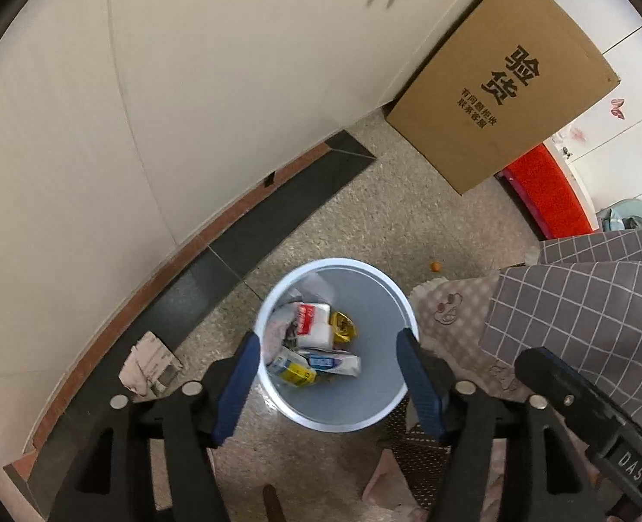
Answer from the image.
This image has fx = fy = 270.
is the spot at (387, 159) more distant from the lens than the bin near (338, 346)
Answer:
yes
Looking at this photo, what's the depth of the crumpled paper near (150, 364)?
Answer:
44.6 cm
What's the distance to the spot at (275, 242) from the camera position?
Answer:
64.0 cm
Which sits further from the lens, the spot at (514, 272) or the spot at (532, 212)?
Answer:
the spot at (532, 212)
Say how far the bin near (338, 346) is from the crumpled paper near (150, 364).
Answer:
41.4 cm
